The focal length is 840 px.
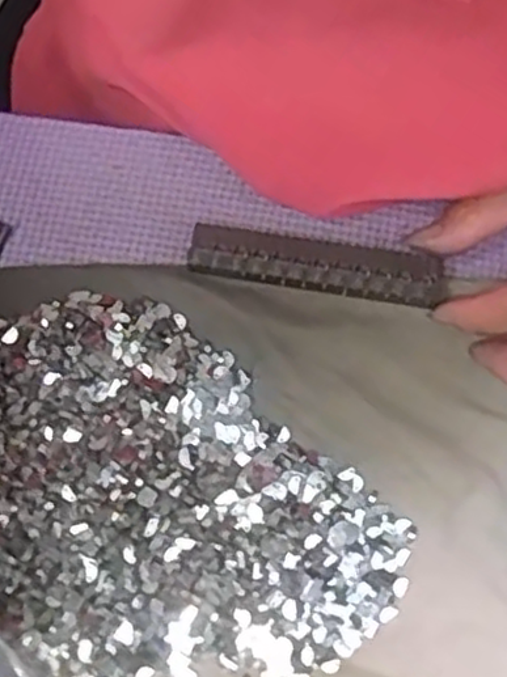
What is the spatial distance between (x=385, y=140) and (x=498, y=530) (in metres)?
0.147

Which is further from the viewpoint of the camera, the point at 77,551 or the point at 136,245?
the point at 136,245

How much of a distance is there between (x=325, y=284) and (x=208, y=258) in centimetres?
4.7

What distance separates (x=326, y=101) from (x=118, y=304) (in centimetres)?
11.2

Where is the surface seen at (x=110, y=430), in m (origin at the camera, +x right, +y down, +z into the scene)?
(-0.052, 0.033, 0.311)

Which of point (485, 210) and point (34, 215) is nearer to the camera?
point (485, 210)

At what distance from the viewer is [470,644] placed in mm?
300

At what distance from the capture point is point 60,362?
318 millimetres

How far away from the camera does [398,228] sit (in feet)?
1.109

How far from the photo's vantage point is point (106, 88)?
1.192 feet

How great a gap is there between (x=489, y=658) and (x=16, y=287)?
226 mm

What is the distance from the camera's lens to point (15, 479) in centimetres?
30.5

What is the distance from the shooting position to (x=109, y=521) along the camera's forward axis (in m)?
0.302

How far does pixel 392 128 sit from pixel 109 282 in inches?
4.93

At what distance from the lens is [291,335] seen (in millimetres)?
325

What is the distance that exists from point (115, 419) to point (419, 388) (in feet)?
0.379

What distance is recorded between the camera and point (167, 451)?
312 mm

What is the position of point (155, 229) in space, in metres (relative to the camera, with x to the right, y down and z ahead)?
(-0.040, -0.044, 0.343)

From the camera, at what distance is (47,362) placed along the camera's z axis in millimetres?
318

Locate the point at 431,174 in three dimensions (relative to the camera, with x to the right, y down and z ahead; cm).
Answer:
(6.4, -5.9, 29.8)

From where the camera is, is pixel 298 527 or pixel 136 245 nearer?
pixel 298 527
